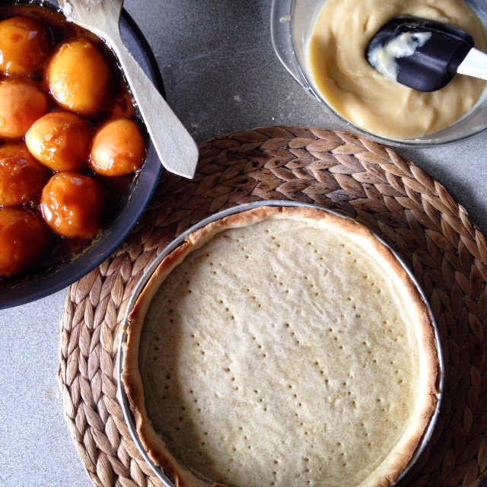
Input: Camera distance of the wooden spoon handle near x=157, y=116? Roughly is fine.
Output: 60 cm
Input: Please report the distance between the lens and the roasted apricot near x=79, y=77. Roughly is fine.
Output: 61 cm
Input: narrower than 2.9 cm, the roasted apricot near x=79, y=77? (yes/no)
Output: No
